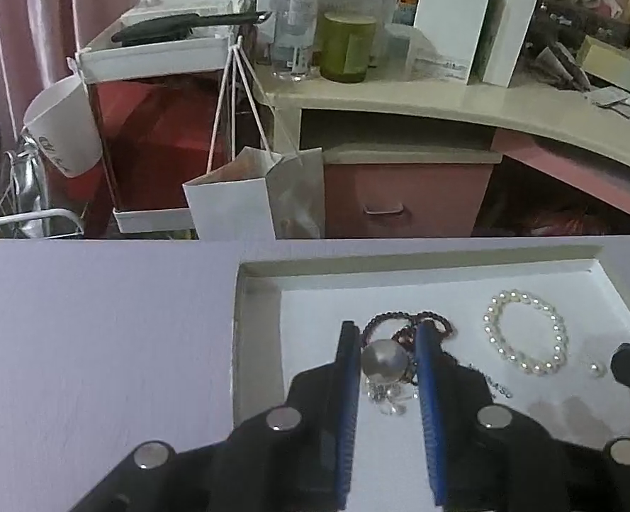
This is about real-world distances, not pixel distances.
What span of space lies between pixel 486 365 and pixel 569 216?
80.6cm

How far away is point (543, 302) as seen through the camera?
29.5 centimetres

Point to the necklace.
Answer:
(391, 327)

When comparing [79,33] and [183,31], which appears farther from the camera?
[79,33]

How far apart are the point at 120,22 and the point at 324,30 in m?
0.339

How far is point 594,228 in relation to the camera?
0.843 metres

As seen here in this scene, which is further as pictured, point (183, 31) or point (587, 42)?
point (587, 42)

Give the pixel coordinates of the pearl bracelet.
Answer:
[526, 337]

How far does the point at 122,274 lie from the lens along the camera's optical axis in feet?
1.028

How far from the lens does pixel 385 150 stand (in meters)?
0.656

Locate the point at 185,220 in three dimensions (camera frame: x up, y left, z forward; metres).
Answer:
(0.051, 0.197, 0.636)

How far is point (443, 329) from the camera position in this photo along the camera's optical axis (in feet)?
0.936

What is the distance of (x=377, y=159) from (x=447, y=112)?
0.134 m

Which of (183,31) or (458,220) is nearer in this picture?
(183,31)

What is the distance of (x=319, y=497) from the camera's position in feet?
0.215

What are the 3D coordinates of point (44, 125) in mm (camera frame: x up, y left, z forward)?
(145, 333, 434)

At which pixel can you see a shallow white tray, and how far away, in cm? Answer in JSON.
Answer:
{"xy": [256, 334], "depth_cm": 28.0}

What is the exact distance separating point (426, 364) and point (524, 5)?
0.701 metres

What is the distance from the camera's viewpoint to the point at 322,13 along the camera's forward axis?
0.564 m

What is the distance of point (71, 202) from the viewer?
62.9cm
